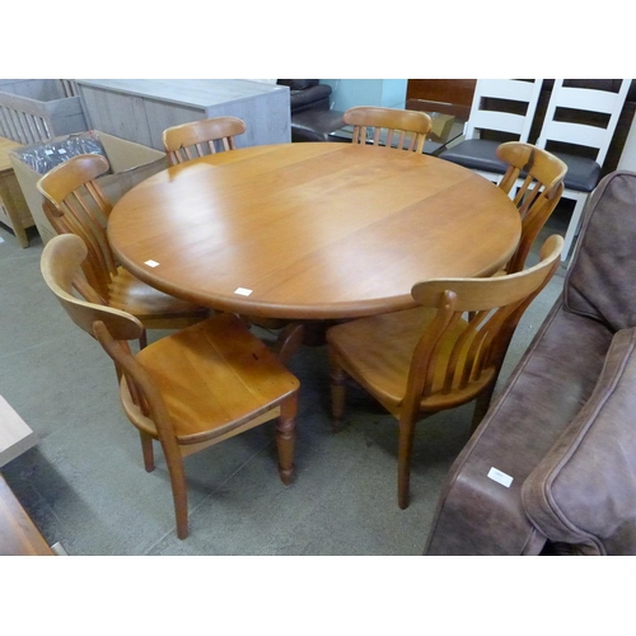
Q1. The dining chair at pixel (183, 377) is how far from the wooden chair seat at pixel (211, 382)?
A1. 8 centimetres

Q2. The grey sideboard at pixel (185, 107) is how far from the spot at pixel (78, 463)?
A2. 165 centimetres

Q3. The chair backrest at pixel (102, 326) is how far from the spot at pixel (452, 388)?
A3. 95 centimetres

Q4. The spot at pixel (379, 257) is how far from the spot at pixel (136, 510)?
A4. 108 centimetres

Q5. Give me the depth of the wooden chair seat at pixel (211, 382).
A5. 179 centimetres

